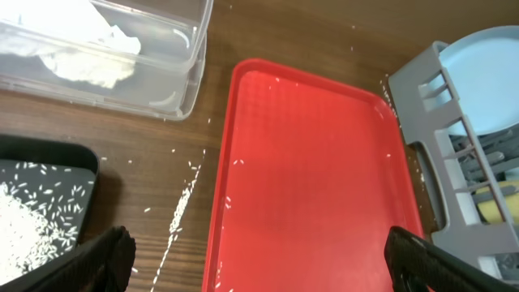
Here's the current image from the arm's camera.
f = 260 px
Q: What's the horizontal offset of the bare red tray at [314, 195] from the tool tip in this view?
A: 0.07 meters right
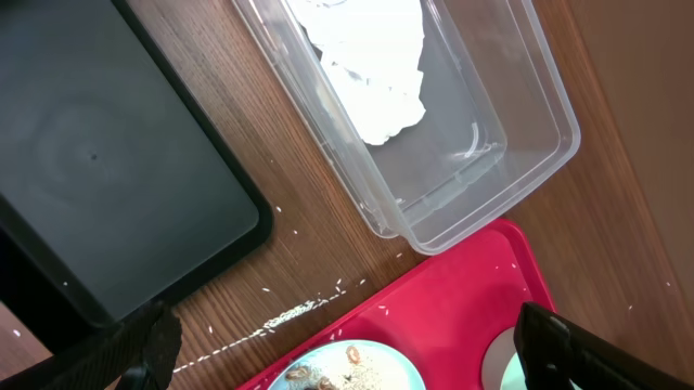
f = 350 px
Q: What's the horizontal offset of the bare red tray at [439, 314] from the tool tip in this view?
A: 0.10 meters right
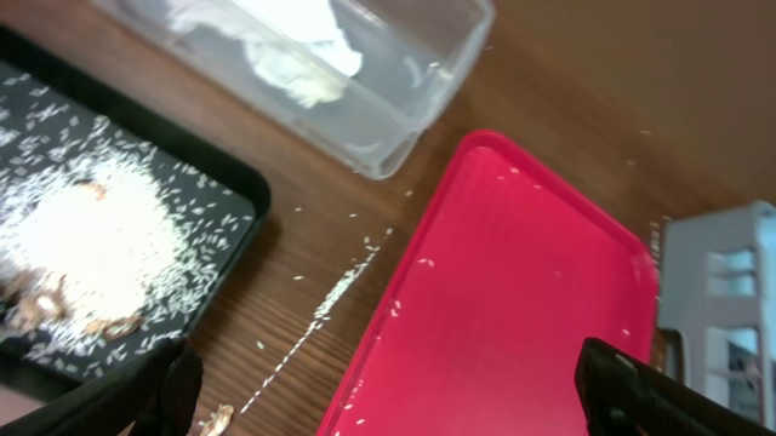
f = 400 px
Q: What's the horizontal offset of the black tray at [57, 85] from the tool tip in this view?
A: 0.25 meters left
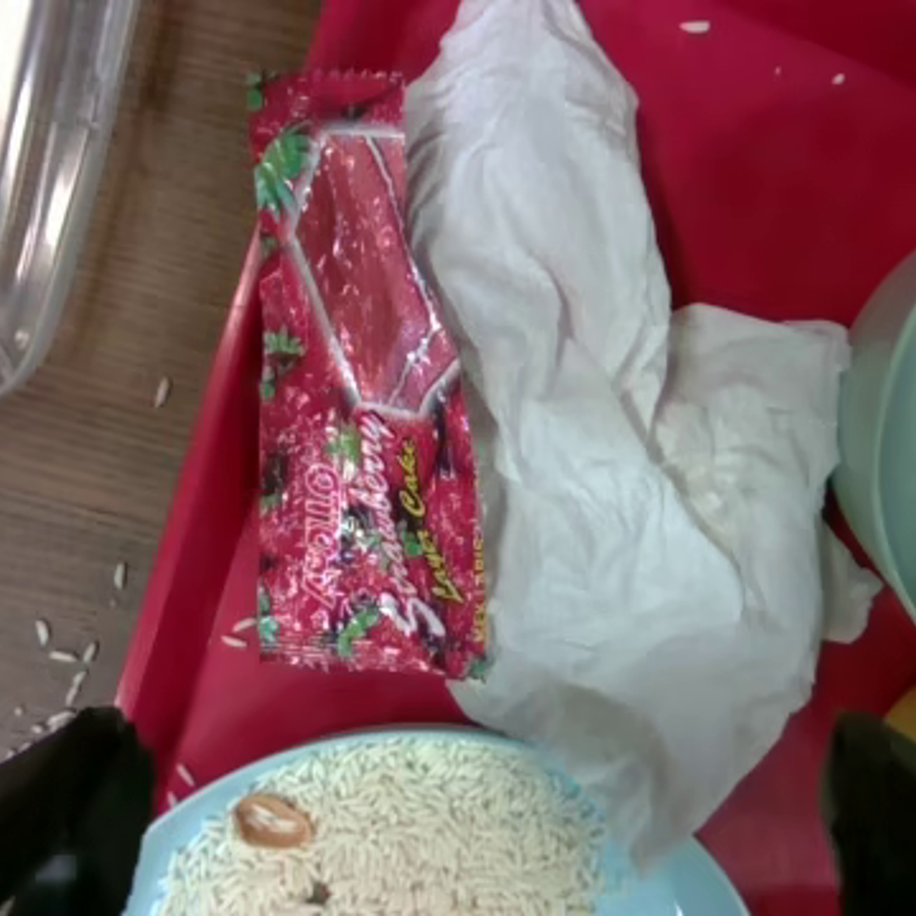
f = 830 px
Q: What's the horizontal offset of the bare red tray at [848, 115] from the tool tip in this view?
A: 0.09 meters right
